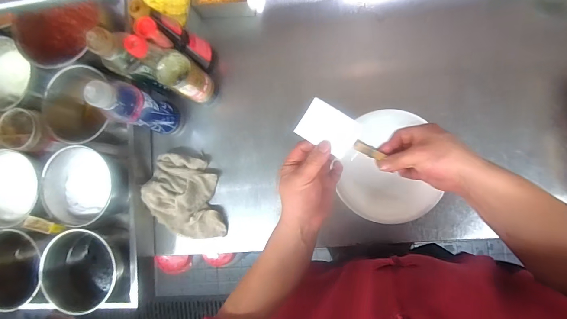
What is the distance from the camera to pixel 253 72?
2.353 ft

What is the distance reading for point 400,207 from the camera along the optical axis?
0.567 m

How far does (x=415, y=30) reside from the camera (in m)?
0.667

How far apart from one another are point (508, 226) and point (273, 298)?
29.7 centimetres

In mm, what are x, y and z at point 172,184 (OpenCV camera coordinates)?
(-231, 52, 697)

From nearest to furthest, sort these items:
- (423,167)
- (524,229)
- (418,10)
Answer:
1. (524,229)
2. (423,167)
3. (418,10)

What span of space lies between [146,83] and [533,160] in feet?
2.533

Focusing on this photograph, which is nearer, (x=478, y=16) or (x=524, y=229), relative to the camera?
(x=524, y=229)

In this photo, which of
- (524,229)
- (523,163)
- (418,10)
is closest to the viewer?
(524,229)

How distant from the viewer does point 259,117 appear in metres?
0.701

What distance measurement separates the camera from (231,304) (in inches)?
16.91

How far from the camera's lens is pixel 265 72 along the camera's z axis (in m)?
0.705

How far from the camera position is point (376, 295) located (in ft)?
1.152

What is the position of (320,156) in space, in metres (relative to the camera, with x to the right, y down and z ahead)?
(0.050, -0.005, 0.435)

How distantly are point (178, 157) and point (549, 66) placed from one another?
30.46 inches

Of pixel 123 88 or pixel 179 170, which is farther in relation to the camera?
pixel 179 170

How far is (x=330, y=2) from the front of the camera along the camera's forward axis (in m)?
0.684

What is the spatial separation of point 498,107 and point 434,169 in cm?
34.5

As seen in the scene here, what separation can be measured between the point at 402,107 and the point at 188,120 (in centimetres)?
48.0

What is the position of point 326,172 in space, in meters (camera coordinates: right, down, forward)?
(0.067, 0.019, 0.492)

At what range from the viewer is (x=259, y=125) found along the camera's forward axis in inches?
27.47

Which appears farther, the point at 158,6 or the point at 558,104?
the point at 158,6

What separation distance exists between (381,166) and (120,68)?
485mm
